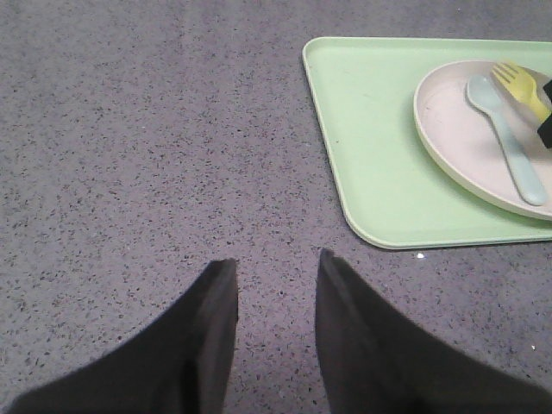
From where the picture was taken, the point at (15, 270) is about 28.1 cm away.
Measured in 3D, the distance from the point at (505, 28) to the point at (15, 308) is 60.5 cm.
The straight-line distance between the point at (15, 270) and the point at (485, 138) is 40.0 cm.
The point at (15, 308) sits 26.6 cm from the camera.
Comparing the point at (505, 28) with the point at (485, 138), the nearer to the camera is the point at (485, 138).
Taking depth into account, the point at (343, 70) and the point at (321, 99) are 5.7 cm apart.
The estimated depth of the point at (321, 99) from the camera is 41.9 cm.
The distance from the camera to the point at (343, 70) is 45.2 cm.
